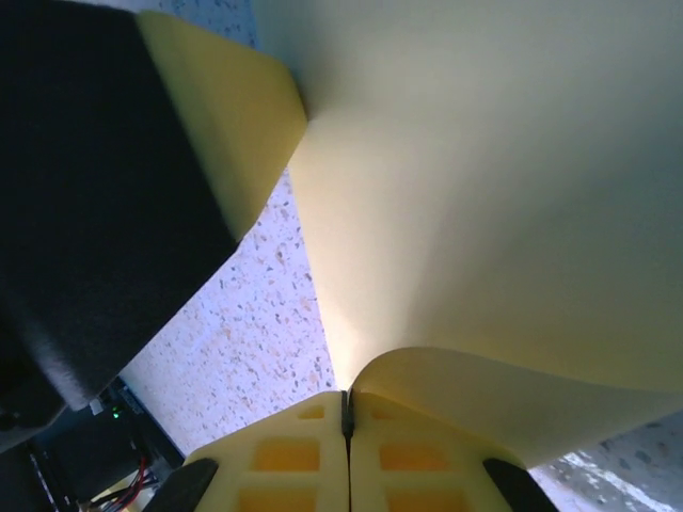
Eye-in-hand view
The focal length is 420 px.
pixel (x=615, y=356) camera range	6.7cm
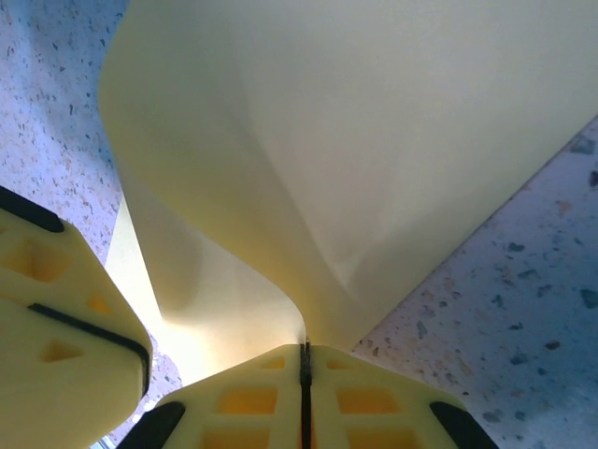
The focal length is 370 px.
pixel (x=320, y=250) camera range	9.2cm
